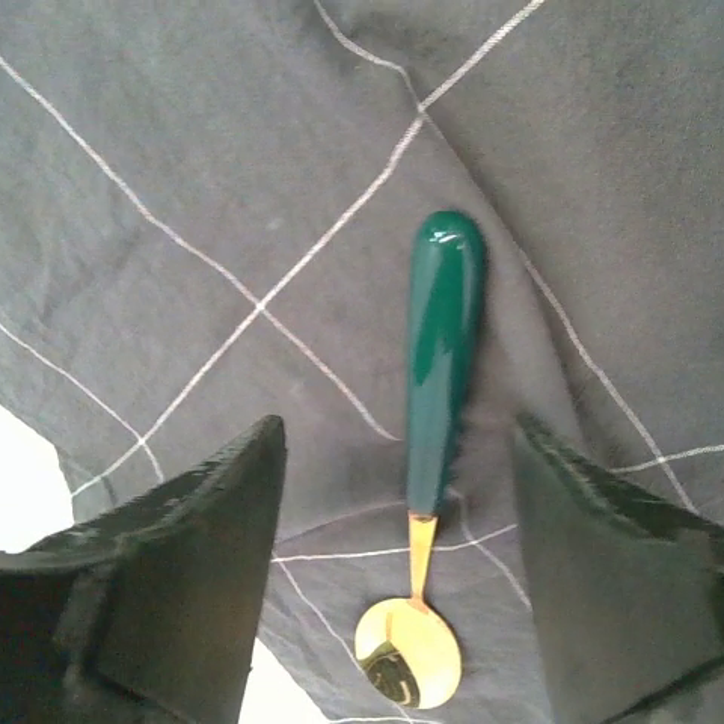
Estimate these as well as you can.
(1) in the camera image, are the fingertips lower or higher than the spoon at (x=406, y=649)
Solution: higher
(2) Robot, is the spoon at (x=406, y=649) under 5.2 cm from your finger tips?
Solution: no
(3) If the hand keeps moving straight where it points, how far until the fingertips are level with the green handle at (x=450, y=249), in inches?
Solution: 0.7 in
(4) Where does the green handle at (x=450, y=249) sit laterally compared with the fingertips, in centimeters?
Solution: right: 1.2 cm
